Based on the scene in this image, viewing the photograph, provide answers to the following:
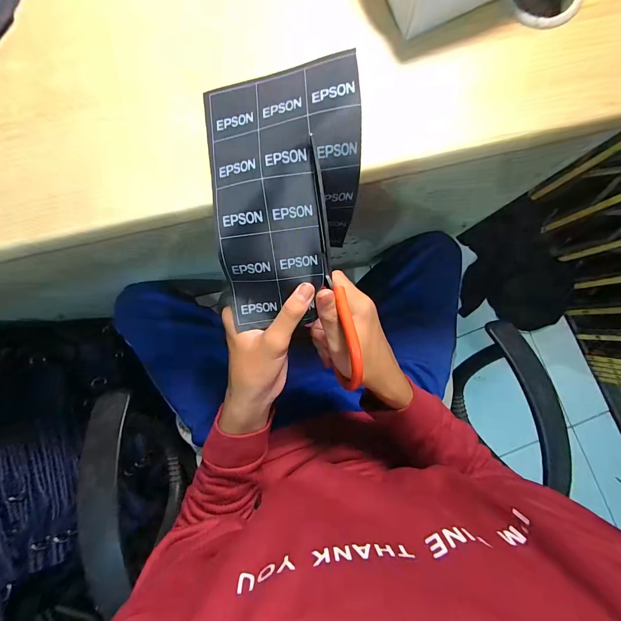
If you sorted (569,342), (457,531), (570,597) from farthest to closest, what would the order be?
(569,342), (457,531), (570,597)

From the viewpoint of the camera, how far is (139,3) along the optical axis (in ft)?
0.964

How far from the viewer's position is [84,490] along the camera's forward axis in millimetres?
366

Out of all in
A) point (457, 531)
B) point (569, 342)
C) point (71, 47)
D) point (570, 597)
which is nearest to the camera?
point (570, 597)

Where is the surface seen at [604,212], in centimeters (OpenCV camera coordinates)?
(77.3, -25.8, 78.1)

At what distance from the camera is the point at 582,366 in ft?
3.235

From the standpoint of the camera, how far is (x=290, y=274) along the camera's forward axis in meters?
0.255

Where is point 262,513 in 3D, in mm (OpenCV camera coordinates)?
(-47, 198, 291)

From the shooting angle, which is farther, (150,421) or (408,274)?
(150,421)

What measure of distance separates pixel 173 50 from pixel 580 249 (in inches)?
43.51

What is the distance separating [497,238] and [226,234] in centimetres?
100.1

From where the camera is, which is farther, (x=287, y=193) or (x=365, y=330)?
(x=365, y=330)

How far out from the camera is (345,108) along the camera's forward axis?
219 mm

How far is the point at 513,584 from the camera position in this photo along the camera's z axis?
0.172 m

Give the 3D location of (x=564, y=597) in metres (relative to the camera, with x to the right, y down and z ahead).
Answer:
(0.138, 0.156, 0.162)

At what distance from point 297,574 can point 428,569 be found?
0.276 feet

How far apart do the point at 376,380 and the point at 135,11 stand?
0.430 metres

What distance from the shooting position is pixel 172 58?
325mm

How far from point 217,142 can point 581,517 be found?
1.384 feet

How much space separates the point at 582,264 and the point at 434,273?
700 millimetres

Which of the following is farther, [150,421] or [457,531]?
[150,421]

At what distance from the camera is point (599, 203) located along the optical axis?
2.563ft

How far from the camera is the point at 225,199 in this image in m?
0.237
